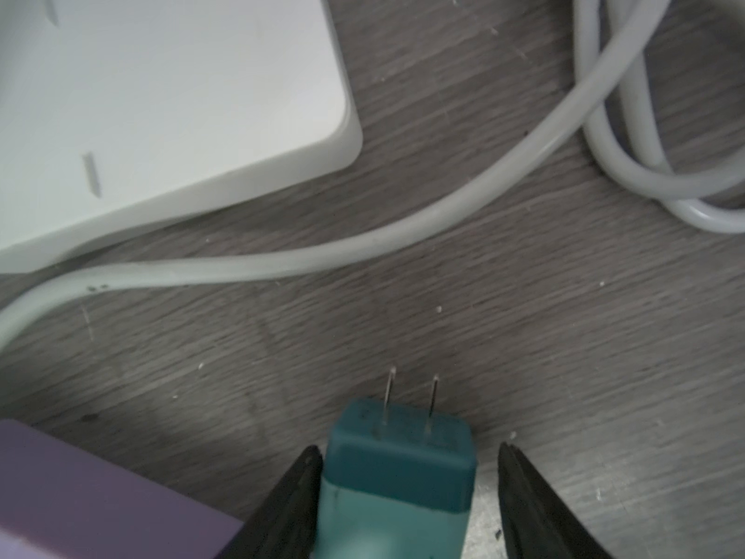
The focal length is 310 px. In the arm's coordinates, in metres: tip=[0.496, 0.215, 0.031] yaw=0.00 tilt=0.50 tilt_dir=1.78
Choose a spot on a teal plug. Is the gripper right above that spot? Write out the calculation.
Teal plug: pixel (401, 464)
Going straight down, the gripper lands at: (417, 460)
Gap right in the image: about -0.003 m
Gap up in the image: about 0.008 m
Image right, in the arm's axes = (cos(yaw), sin(yaw)) = (cos(0.00), sin(0.00)) = (1.000, 0.000)
Image up, in the arm's axes = (-sin(yaw), cos(yaw)) = (0.000, 1.000)
Move = gap right * image right + gap up * image up = -0.003 * (1.000, 0.000) + 0.008 * (0.000, 1.000) = (-0.003, 0.008) m
Target = tip + move = (0.496, 0.215) + (-0.003, 0.008) = (0.493, 0.223) m
Distance to move = sqrt((-0.003)^2 + 0.008^2) = 0.009 m
Lined up (within 0.02 m)? 0.009 < 0.02, so yes
